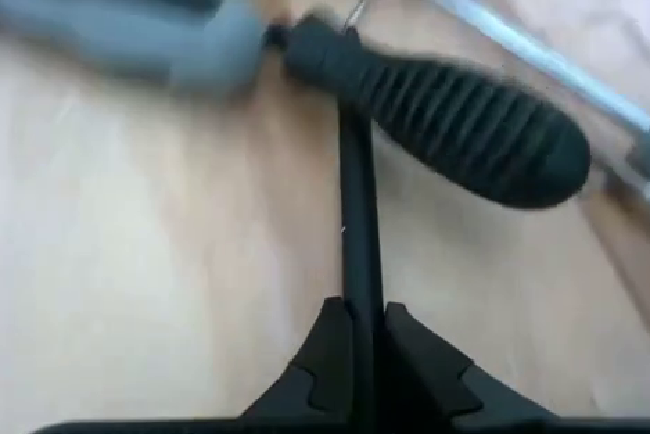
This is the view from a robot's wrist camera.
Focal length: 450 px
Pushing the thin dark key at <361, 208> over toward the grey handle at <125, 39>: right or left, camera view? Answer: Left.
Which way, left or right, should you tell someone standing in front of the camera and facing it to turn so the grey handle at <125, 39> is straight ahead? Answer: Right.
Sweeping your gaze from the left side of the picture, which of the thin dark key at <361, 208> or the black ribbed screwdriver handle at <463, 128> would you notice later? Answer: The black ribbed screwdriver handle.
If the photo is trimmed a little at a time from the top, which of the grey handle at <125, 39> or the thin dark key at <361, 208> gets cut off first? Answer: The grey handle.
